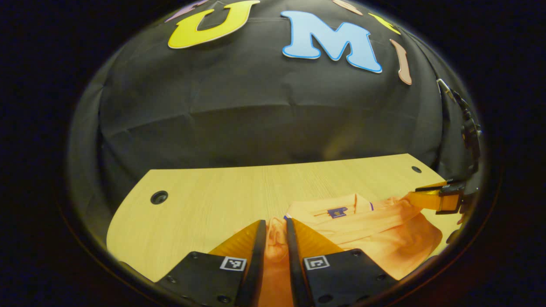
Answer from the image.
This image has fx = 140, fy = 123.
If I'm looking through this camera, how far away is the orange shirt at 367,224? ~0.186 meters
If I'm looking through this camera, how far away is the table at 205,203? ~0.266 meters
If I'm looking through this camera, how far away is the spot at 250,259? ~0.066 meters
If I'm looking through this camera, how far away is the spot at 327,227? ~0.200 meters
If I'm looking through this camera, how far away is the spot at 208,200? ~0.274 meters
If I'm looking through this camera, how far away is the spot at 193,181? ~0.333 meters
